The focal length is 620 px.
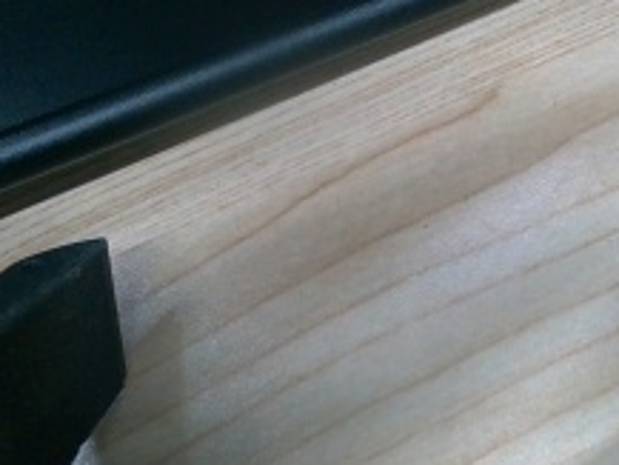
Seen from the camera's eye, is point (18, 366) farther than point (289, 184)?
No

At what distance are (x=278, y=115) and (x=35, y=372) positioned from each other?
0.103 meters

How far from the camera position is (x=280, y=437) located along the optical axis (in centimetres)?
13.3

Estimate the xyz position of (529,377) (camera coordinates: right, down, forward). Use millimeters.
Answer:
(48, 32, 132)

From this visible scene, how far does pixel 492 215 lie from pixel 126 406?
9.4cm

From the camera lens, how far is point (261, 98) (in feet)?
0.546

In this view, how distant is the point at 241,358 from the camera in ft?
0.460

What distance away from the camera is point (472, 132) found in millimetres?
157

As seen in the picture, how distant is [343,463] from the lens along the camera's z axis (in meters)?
0.129

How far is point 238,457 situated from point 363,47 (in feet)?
0.350

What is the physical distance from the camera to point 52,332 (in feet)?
0.265

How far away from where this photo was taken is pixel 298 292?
14.5cm

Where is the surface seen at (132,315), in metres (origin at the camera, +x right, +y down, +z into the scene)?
(-0.041, 0.019, 0.147)

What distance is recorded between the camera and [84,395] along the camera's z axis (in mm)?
89

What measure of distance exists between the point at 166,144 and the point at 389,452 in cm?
9.5

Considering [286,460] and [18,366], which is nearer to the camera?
[18,366]

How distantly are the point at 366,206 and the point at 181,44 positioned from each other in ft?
0.203

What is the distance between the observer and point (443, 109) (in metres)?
0.160

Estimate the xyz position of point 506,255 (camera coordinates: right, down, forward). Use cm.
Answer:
(4.7, 0.5, 14.3)

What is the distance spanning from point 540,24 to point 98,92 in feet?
0.390
